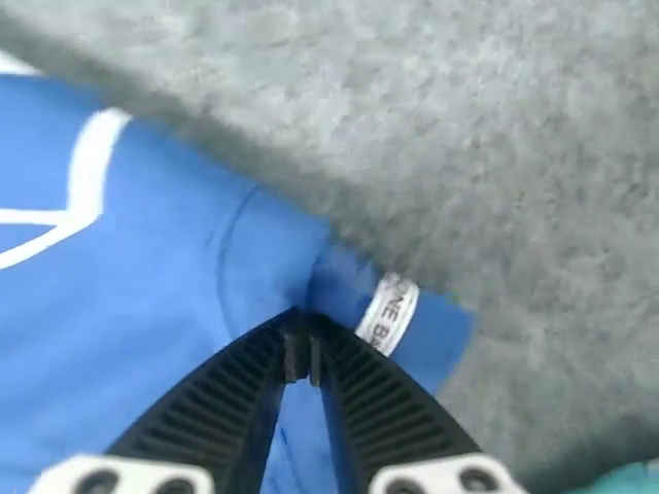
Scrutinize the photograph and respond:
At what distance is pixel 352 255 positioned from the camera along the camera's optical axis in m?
0.12

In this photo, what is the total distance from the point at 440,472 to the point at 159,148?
8.6 centimetres

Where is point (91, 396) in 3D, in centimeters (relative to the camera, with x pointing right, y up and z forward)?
(-7.0, -4.2, 13.2)

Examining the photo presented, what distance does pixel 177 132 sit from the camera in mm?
111

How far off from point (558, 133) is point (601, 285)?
44mm

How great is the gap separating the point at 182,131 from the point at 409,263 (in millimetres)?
66

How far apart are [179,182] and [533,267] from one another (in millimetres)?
91

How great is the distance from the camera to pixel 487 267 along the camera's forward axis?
0.12 m

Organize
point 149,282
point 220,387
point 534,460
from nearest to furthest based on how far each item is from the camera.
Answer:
point 220,387 < point 149,282 < point 534,460

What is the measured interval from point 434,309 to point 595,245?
0.04 metres

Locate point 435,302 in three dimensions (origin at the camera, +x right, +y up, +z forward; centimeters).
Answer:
(2.4, -1.4, 11.9)

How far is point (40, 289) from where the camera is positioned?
0.387 ft

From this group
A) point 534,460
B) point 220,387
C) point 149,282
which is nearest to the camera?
point 220,387

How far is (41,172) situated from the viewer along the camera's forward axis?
4.13 inches

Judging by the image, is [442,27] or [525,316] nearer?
[442,27]

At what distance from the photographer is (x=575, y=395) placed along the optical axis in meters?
0.14

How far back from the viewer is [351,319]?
121 millimetres

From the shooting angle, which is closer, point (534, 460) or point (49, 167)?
point (49, 167)

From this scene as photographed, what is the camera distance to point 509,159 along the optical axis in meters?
0.11

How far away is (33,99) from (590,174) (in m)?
0.13

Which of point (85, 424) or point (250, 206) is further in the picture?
point (85, 424)

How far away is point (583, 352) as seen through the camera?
133mm

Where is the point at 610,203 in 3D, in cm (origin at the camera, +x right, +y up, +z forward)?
(6.6, 1.1, 11.4)
